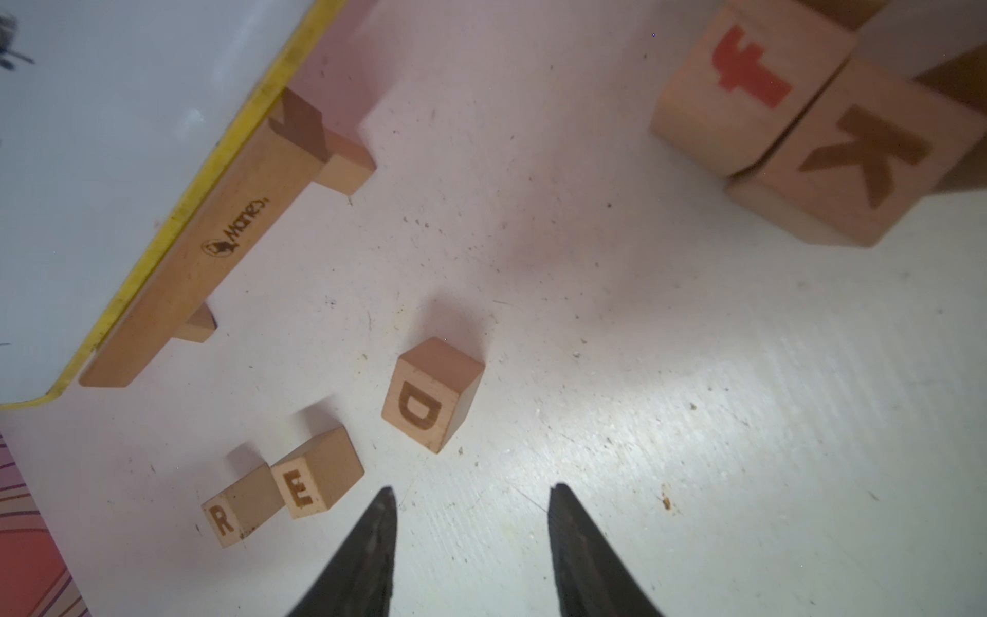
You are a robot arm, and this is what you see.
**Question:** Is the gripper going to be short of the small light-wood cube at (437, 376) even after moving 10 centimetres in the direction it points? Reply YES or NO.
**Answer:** NO

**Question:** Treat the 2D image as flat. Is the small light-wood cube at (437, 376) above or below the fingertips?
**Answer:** above

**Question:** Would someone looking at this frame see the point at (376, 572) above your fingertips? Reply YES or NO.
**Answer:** NO

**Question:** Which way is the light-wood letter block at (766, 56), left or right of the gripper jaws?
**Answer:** right

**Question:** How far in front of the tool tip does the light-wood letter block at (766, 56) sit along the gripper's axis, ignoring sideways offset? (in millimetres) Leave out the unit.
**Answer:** 40

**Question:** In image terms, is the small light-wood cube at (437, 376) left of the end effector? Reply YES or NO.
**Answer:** YES

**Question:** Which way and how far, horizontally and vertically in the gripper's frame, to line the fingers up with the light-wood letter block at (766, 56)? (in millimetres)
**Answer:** 70 right, 101 up

